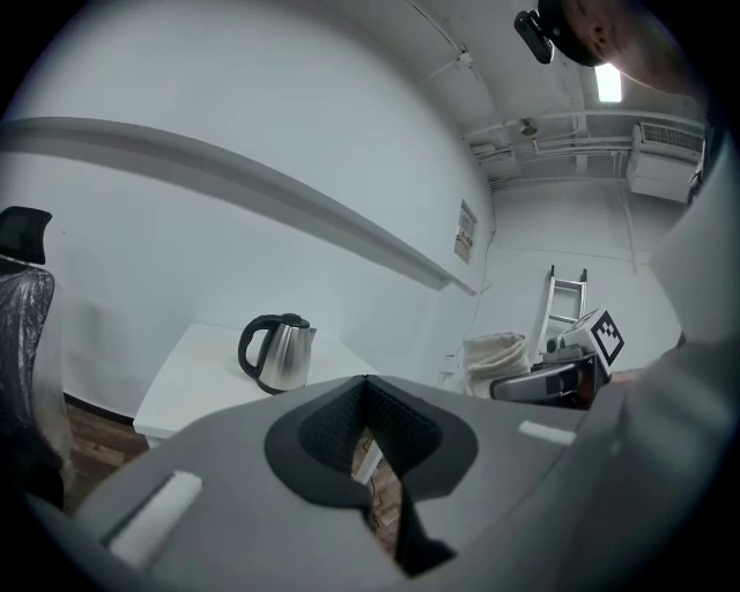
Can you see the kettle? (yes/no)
Yes
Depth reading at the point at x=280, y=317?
0.44 m
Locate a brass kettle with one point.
Brass kettle not visible
